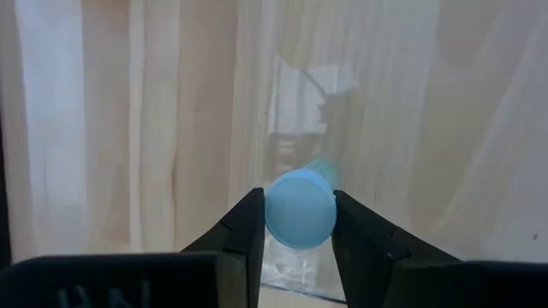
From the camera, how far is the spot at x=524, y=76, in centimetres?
Depth: 13 cm.

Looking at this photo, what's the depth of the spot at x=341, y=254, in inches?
Roughly 3 in from the viewpoint.

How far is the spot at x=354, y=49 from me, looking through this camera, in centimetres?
Around 15 cm.

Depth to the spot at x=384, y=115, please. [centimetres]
15 cm from the camera.

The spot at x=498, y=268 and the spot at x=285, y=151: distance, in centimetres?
That's roughly 13 cm.

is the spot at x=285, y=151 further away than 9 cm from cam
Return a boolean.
True

